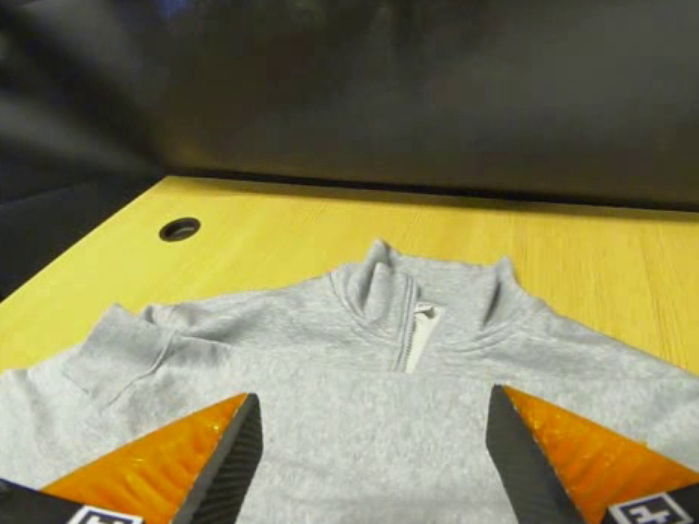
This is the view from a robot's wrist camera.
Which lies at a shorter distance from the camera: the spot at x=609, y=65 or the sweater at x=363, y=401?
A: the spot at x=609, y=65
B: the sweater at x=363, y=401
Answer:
B
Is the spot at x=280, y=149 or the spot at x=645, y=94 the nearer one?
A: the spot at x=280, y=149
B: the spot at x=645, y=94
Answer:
B
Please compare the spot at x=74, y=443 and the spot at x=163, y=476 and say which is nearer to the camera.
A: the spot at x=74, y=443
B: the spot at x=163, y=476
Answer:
B
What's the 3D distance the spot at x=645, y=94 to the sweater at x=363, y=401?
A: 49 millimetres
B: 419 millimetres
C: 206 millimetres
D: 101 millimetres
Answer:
B
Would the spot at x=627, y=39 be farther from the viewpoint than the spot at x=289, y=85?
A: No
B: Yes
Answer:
A
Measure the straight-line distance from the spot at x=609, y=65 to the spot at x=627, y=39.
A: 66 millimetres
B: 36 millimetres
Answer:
B
